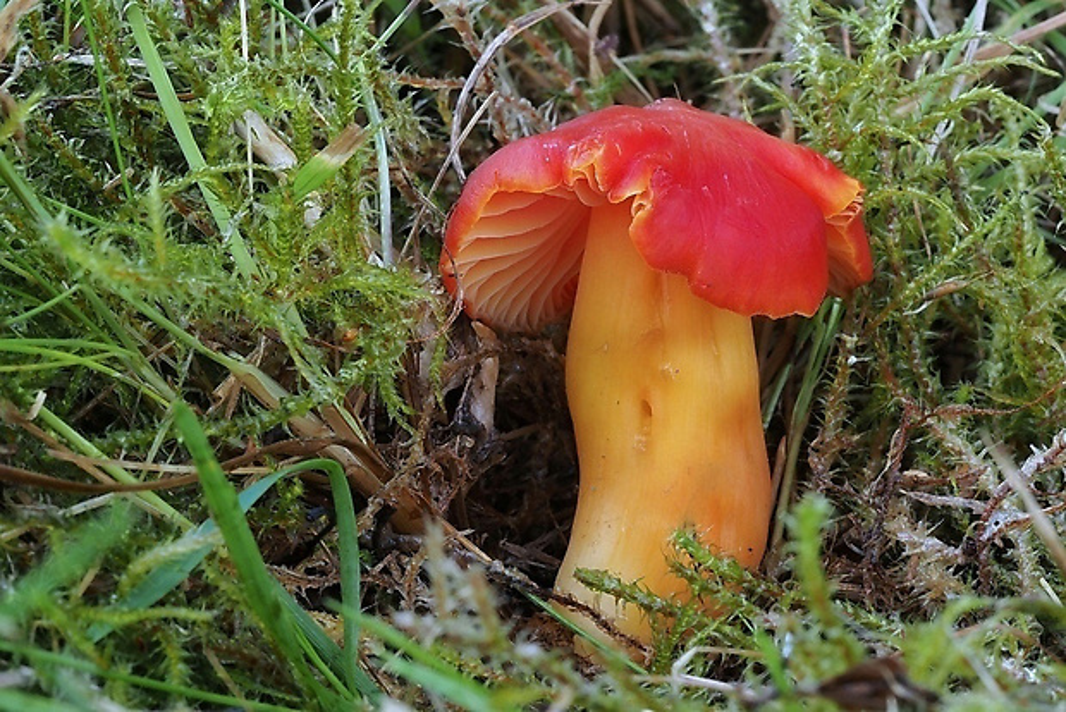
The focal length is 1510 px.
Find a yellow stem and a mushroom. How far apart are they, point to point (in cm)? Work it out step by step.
Yellow stem: pixel (659, 422), depth: about 22.2 cm
Mushroom: pixel (657, 312), depth: about 22.3 cm
Offset in the image plane: about 1.6 cm
Depth offset = 22.3 - 22.2 = 0.1 cm
Distance = sqrt(offset in the image plane^2 + depth offset^2) = sqrt(1.6^2 + 0.1^2) = 1.6 cm
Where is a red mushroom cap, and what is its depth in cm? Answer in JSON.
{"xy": [678, 214], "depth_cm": 20.1}
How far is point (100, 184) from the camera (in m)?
0.220
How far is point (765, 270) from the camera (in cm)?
20.3
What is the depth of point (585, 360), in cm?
22.9
